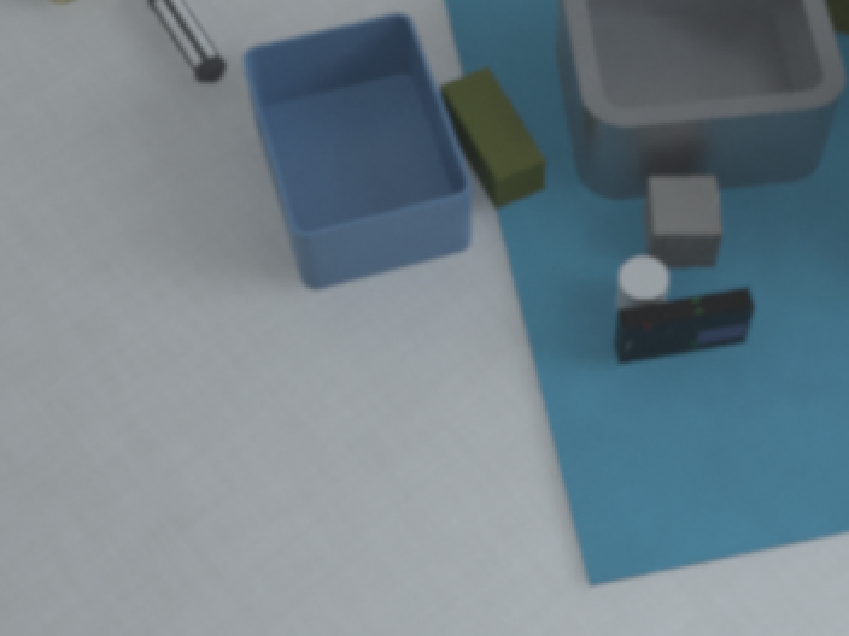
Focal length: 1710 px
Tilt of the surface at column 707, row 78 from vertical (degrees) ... 90
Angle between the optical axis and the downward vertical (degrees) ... 29
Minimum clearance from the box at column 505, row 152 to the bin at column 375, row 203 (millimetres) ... 4
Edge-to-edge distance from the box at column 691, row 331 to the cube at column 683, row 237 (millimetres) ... 27
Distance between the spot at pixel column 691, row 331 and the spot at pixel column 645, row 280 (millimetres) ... 27
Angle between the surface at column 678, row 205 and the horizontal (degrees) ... 0
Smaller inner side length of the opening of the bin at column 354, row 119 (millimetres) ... 68
